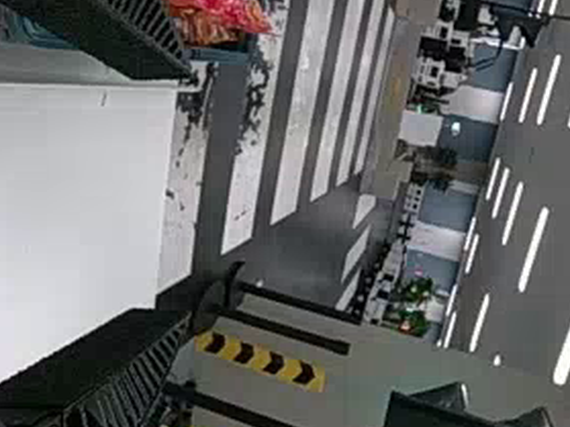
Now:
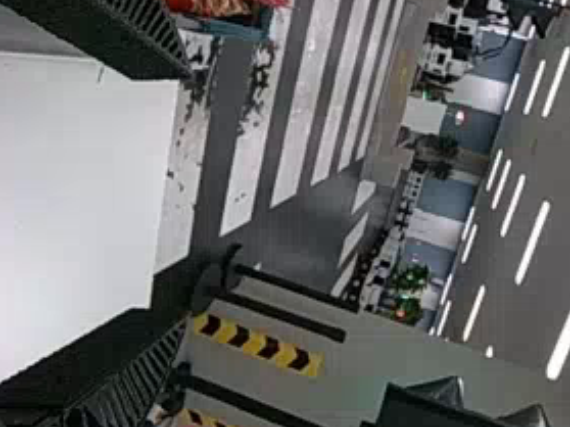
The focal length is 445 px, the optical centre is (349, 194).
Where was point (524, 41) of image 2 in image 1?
[515, 51]
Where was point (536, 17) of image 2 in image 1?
[525, 27]
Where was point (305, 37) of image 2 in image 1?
[298, 56]
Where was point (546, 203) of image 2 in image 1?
[545, 209]
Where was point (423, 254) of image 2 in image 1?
[426, 266]
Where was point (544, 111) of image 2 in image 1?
[538, 118]
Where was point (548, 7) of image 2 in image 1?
[537, 17]
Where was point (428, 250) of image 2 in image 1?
[430, 262]
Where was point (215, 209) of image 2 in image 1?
[216, 228]
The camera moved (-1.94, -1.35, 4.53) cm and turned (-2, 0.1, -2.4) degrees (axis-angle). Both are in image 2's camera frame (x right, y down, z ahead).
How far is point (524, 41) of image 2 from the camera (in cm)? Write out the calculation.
Same point in image 1: (515, 51)
Lens distortion: small
With the camera's turn undone = (515, 51) rotated by (2, -0.1, 2.4) degrees = (522, 41)
Shift in x = 522 - 524 = -2 px, too small to triangulate
Depth by eye: about 1407.5 cm
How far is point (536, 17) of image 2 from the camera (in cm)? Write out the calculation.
Same point in image 1: (525, 27)
Lens distortion: small
With the camera's turn undone = (525, 27) rotated by (2, -0.1, 2.4) degrees = (534, 17)
Shift in x = 534 - 536 = -2 px, too small to triangulate
Depth by eye: about 572.3 cm
